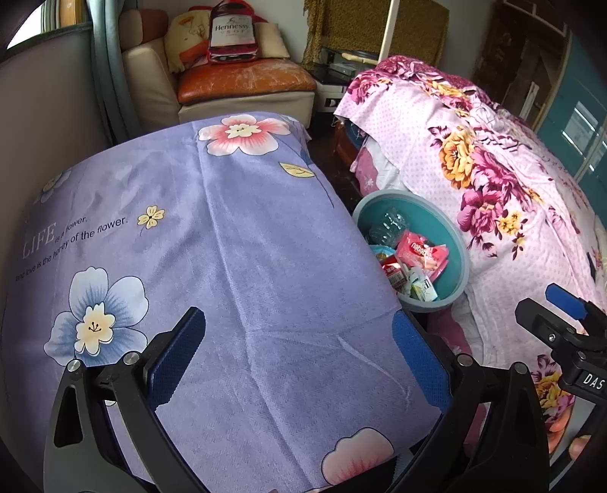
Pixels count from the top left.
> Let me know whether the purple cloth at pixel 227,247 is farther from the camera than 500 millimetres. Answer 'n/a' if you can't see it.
no
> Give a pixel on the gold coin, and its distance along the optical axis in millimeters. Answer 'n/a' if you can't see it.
n/a
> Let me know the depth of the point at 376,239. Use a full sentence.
Relative to the camera, the point at 376,239 sits at a depth of 445 millimetres.
